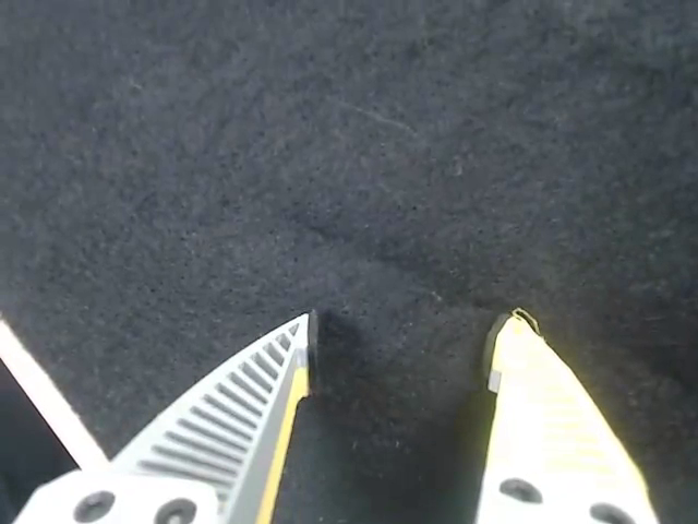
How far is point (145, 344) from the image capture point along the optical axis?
0.135 meters

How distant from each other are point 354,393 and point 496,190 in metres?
0.061

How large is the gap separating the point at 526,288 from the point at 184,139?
0.090m

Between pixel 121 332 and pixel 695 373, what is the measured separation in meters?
0.143

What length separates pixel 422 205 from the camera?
117mm

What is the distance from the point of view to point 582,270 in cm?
11.4

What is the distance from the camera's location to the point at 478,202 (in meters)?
0.114

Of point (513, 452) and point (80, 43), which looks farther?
point (80, 43)

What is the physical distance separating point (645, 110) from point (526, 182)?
0.028m

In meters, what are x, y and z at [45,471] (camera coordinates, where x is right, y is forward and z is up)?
(-0.086, 0.146, -0.063)

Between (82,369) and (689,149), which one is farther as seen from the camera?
(82,369)

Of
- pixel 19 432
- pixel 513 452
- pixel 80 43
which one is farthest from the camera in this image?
pixel 19 432

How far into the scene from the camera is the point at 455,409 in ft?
0.406

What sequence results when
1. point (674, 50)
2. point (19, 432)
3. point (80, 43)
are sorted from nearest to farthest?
1. point (674, 50)
2. point (80, 43)
3. point (19, 432)

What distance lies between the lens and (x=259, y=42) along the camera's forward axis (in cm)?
11.7

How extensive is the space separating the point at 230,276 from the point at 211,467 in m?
0.056

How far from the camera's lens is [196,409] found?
9.1 centimetres

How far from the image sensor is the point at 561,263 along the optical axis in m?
0.114

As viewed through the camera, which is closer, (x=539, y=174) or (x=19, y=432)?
(x=539, y=174)

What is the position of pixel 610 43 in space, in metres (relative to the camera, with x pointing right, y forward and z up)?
(0.057, 0.105, 0.045)

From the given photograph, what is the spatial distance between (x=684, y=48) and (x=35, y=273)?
166 millimetres

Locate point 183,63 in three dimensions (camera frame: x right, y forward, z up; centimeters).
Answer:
(-3.7, 12.1, 4.6)

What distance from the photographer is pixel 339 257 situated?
0.122 metres
